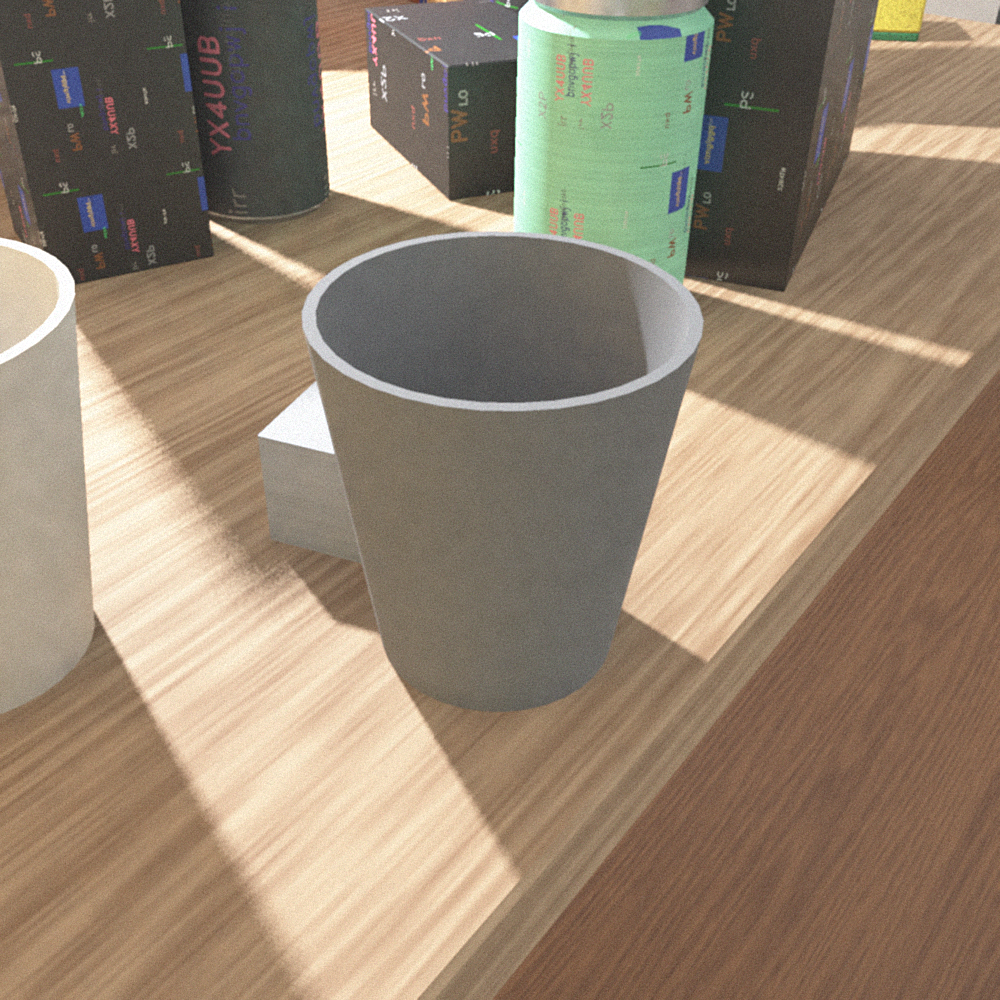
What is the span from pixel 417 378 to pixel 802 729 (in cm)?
122.7

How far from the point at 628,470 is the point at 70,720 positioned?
0.498 feet

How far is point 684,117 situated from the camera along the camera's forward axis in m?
0.411

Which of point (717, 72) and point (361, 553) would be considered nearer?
point (361, 553)

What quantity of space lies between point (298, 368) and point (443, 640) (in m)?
0.189

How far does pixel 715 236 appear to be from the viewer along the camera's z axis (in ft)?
1.605

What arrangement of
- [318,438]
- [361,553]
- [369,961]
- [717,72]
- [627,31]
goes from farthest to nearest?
[717,72] > [627,31] > [318,438] > [361,553] > [369,961]

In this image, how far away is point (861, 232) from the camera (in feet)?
1.799

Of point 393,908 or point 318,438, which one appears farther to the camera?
point 318,438

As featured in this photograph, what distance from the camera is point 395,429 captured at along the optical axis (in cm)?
23.2

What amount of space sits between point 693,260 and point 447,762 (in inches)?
11.65

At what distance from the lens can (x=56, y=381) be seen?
25.2 cm

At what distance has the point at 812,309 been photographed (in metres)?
0.479

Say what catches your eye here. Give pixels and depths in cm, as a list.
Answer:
- cup [499,488]: 23.6 cm

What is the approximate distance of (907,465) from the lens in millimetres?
413

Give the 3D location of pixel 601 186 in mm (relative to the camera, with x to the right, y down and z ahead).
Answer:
(37, -114, 416)

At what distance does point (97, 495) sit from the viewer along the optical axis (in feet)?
1.187

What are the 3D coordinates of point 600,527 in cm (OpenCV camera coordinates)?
(2.2, 0.6, 25.3)
